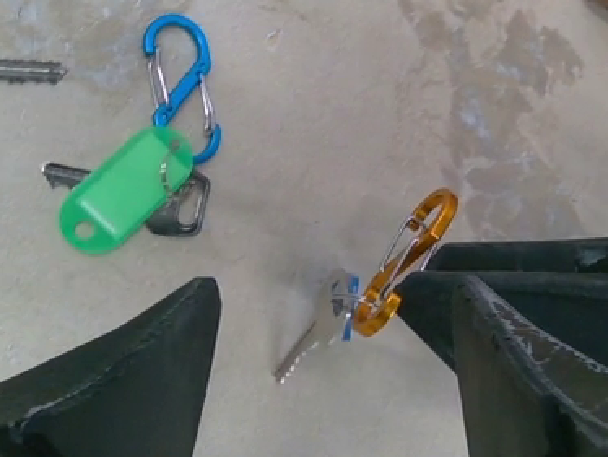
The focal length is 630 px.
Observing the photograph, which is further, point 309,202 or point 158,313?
point 309,202

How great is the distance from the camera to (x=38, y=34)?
7.93 inches

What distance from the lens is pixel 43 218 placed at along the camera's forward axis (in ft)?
0.666

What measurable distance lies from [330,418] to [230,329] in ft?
0.186

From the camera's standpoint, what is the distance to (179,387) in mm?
118

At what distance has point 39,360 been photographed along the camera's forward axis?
0.667ft

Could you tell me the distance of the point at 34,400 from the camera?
0.081 meters

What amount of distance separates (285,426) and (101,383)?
0.165 m

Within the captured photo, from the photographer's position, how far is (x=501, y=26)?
29.7 centimetres

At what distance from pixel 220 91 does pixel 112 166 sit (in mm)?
48

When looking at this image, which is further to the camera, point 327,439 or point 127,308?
point 327,439

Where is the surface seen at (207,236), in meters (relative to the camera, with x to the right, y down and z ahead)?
(-0.034, 0.003, 0.228)

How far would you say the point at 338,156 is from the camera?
25.4cm

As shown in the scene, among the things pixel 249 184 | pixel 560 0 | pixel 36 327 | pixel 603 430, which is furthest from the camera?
pixel 560 0

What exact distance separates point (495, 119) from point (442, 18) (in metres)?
0.054

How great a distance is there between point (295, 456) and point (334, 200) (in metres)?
0.098

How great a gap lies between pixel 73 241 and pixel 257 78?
86mm

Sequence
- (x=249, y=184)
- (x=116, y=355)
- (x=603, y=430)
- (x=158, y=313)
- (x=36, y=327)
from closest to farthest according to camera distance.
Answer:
(x=603, y=430) < (x=116, y=355) < (x=158, y=313) < (x=36, y=327) < (x=249, y=184)

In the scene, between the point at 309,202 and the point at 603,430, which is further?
the point at 309,202

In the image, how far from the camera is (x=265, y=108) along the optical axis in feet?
0.780

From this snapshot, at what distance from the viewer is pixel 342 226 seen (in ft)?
0.833

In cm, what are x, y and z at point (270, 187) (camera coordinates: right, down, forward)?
(-1.2, -1.5, 23.9)

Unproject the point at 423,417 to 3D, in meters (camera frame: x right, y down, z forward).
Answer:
(0.052, 0.081, 0.274)
